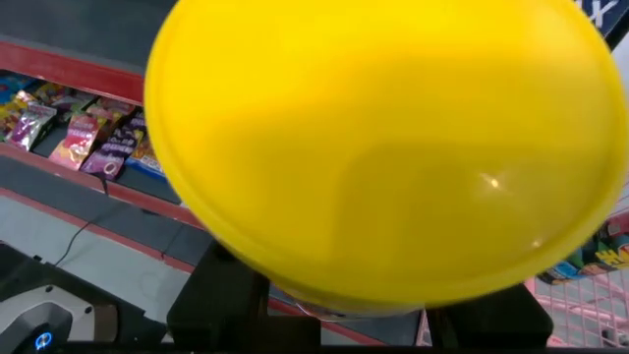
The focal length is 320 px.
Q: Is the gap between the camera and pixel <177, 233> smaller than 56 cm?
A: no
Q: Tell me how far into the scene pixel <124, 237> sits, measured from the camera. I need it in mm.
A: Around 1190 mm.
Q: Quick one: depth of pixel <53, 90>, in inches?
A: 40.6 in, roughly.
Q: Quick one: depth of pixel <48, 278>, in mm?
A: Maybe 391 mm.
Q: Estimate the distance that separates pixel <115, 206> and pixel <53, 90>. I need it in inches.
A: 17.7 in
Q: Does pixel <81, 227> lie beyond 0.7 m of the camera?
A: yes
